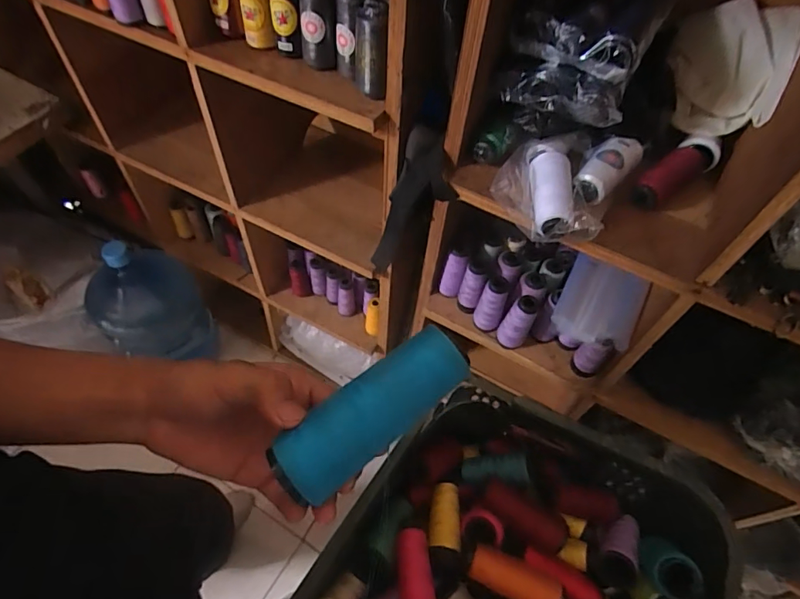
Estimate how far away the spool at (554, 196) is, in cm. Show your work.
Edges: (543, 145), (552, 236)
Physical size ≈ 11.3 cm
Size in the image = √((552 - 543)² + (236 - 145)²) = 91 px
Focal length ≈ 470 px
Distance from the camera = focal length · physical size / size in the image = 470 · 11.3 / 91 = 58.4 cm
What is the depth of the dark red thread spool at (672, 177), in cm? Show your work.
Edges: (634, 203), (705, 147)
Physical size ≈ 11.7 cm
Size in the image = √((705 - 634)² + (203 - 147)²) = 90 px
Distance from the camera = focal length · physical size / size in the image = 470 · 11.7 / 90 = 61.1 cm
